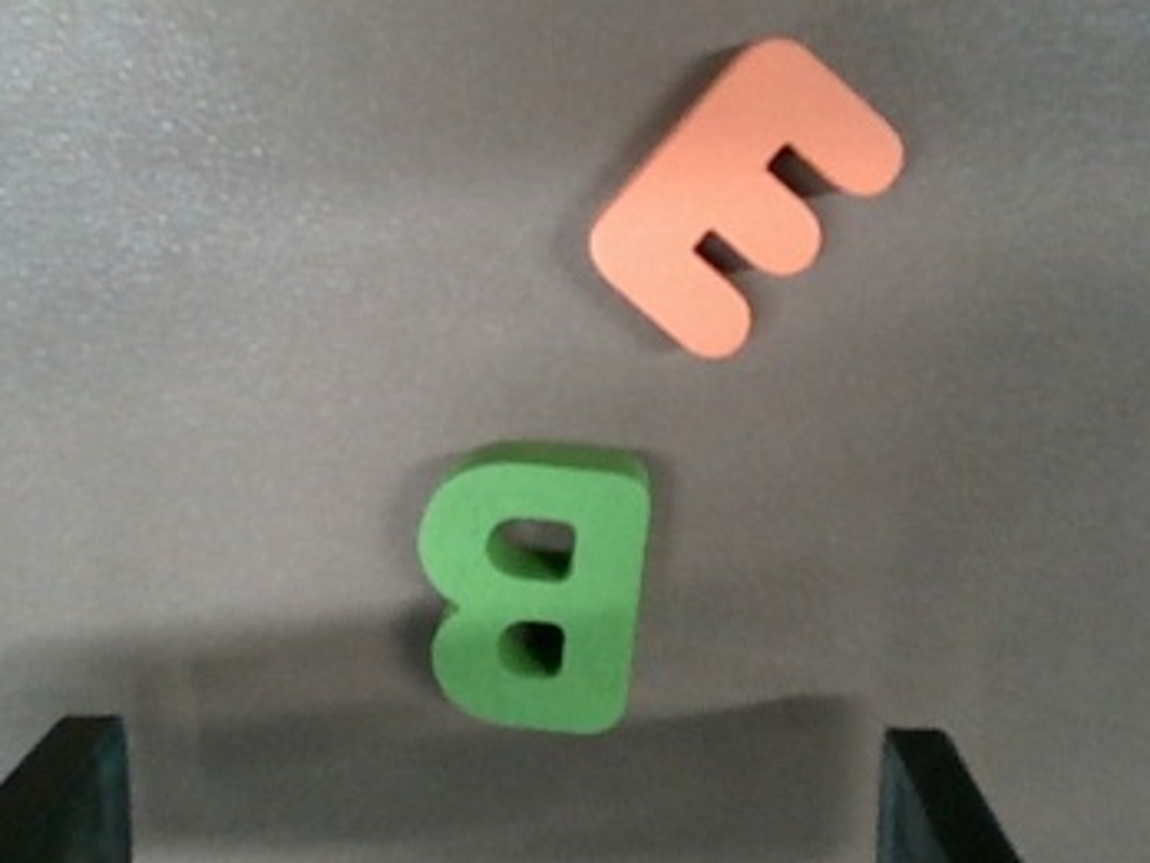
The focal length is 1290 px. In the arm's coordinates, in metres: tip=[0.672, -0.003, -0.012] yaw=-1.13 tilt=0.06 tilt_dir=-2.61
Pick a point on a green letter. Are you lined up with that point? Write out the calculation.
Green letter: pixel (533, 639)
Going straight down, the gripper lands at: (504, 789)
Error right in the image ≈ 0.004 m
Error up in the image ≈ 0.023 m
Image right, in the arm's axes = (cos(yaw), sin(yaw)) = (cos(-1.13), sin(-1.13)) = (0.427, -0.904)
Image up, in the arm's axes = (-sin(yaw), cos(yaw)) = (0.904, 0.427)
Move = error right * image right + error up * image up = 0.004 * (0.427, -0.904) + 0.023 * (0.904, 0.427) = (0.023, 0.006) m
Target = tip + move = (0.672, -0.003) + (0.023, 0.006) = (0.695, 0.003) m
Distance to move = sqrt(0.023^2 + 0.006^2) = 0.024 m
Lined up (within 0.02 m)? 0.024 >= 0.02, so no
